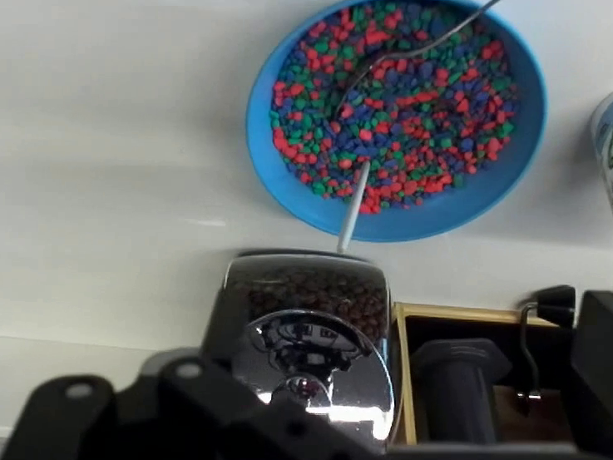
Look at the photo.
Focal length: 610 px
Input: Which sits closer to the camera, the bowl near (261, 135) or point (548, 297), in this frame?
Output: bowl near (261, 135)
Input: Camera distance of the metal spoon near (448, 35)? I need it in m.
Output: 0.322
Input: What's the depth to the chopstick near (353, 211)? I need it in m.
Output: 0.400
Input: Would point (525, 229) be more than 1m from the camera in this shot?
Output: no
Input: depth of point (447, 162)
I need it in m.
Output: 0.411
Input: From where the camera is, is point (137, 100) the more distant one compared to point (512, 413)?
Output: no
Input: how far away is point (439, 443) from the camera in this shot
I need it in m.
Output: 0.512
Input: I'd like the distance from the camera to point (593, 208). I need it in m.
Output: 0.477
